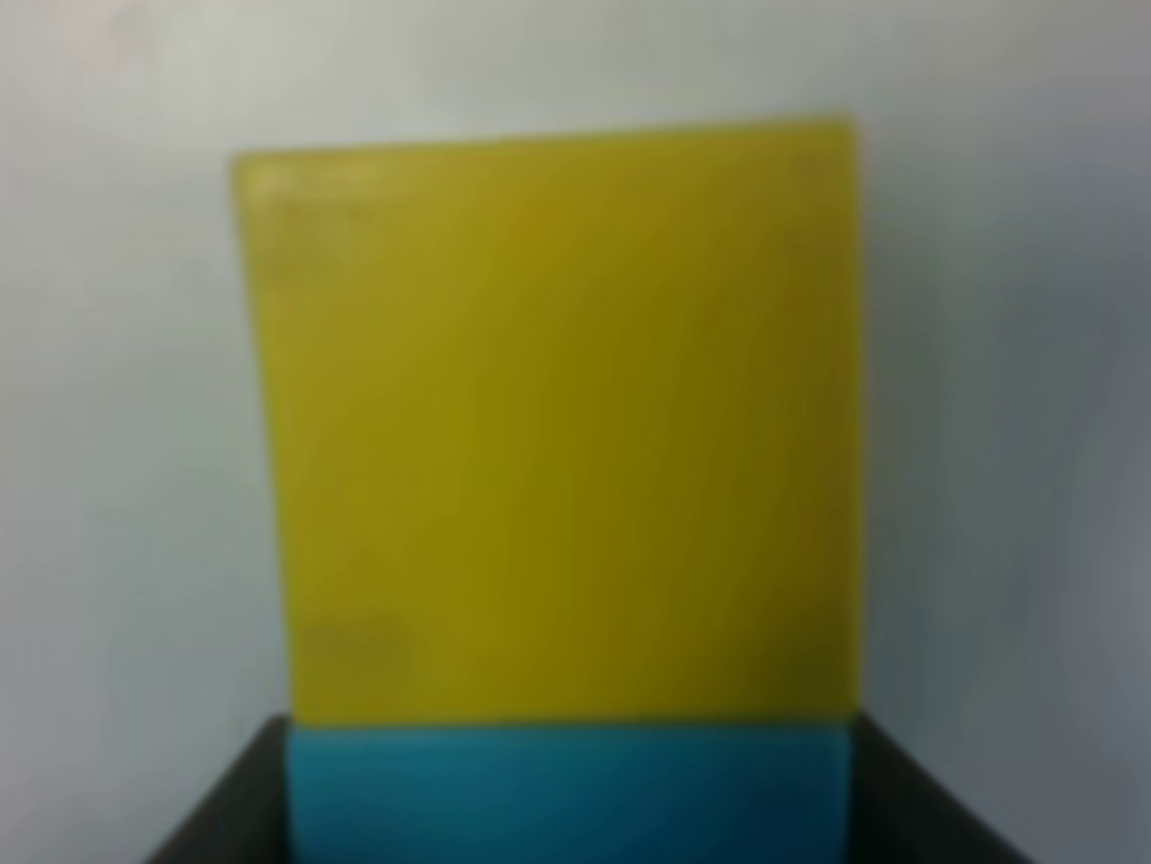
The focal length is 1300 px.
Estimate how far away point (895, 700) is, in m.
0.13
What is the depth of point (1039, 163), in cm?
12.3
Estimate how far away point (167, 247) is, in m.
0.12
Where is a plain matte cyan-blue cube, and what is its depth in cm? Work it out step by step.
Location: (569, 830)
Opposite edges: (292, 847), (845, 847)
Apparent span = 845 - 292 = 553 px
Physical span ≈ 4.5 cm
Distance = focal length · physical span / apparent span = 1300 · 4.5 / 553 = 10.6 cm
